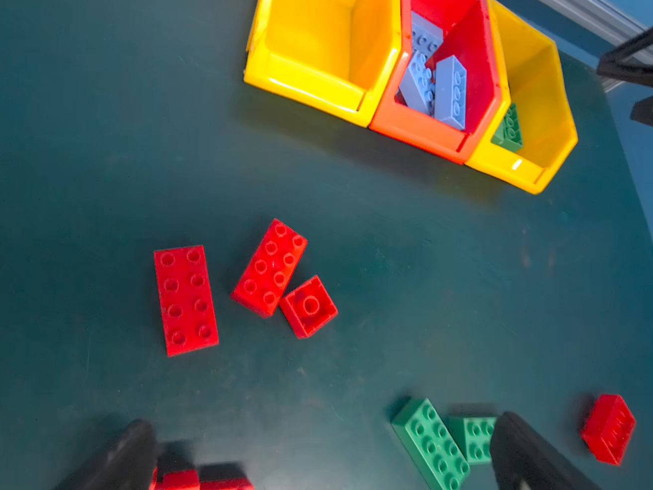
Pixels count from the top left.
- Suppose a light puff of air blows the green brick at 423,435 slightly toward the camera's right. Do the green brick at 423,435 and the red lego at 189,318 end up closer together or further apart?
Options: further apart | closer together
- further apart
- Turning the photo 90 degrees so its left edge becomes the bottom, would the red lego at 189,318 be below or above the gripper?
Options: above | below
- below
